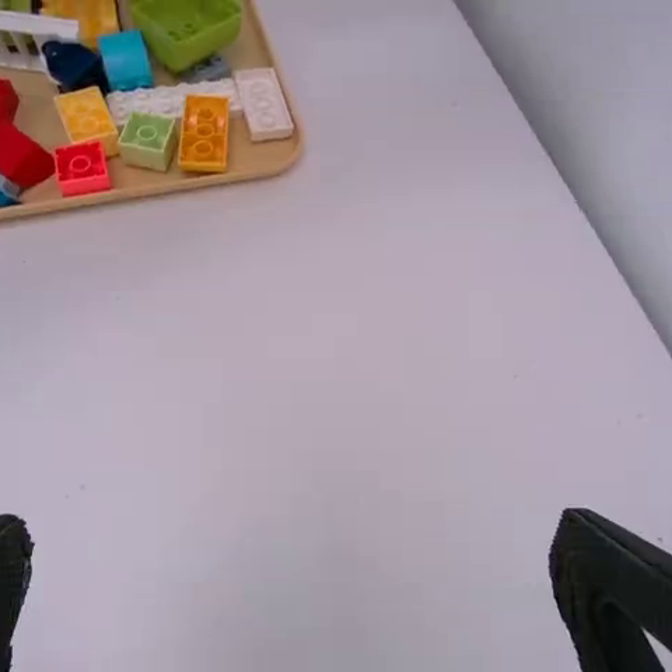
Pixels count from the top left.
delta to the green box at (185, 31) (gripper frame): 0.08 m left, then 0.11 m up, then 0.41 m forward
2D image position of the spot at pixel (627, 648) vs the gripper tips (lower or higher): lower
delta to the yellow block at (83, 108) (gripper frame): 0.15 m left, then 0.05 m up, then 0.34 m forward
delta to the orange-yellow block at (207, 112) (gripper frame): 0.06 m left, then 0.05 m up, then 0.36 m forward
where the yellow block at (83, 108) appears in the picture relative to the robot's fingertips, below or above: above
